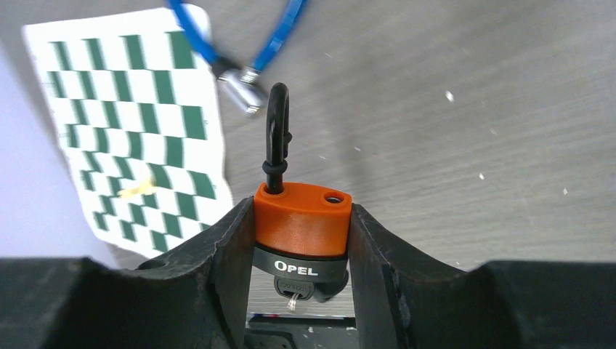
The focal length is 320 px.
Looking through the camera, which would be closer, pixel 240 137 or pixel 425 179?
pixel 425 179

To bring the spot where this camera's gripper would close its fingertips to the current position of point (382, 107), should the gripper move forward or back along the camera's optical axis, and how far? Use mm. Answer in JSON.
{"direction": "forward", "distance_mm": 93}

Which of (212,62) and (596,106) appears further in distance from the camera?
(212,62)

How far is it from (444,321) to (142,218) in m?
0.488

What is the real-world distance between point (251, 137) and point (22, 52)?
1.379 feet

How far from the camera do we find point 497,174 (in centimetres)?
22.1

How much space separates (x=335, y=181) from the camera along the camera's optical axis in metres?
0.285

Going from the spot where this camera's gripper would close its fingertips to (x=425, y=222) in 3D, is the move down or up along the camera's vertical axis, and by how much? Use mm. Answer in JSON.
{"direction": "down", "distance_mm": 22}

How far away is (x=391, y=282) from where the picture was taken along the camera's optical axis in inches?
2.84

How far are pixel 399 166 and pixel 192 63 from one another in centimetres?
22.7

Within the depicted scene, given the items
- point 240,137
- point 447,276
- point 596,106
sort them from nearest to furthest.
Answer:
point 447,276
point 596,106
point 240,137

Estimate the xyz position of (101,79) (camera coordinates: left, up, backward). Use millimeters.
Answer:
(264, 121, -393)

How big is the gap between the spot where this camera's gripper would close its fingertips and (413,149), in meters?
0.130

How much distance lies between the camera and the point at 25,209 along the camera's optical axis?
0.526 metres

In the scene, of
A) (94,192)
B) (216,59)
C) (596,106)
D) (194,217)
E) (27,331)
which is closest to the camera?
(27,331)

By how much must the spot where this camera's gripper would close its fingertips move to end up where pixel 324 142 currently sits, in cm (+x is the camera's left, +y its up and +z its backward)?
(-1.6, 4.6, -12.8)

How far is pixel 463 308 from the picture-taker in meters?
0.045

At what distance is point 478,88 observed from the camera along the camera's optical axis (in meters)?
0.209

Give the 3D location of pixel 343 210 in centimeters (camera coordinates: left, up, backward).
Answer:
(-1.4, -1.5, -13.2)

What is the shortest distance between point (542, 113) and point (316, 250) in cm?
17.4

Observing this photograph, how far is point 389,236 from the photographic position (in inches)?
4.00

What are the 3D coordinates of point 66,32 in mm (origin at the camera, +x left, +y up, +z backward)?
(309, 182, -395)

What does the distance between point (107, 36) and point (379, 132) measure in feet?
1.104

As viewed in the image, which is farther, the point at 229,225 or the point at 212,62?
the point at 212,62

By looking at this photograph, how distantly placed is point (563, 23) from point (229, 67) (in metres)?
0.239

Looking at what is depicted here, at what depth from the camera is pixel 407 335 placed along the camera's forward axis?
0.213 ft

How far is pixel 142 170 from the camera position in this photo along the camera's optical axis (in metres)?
0.417
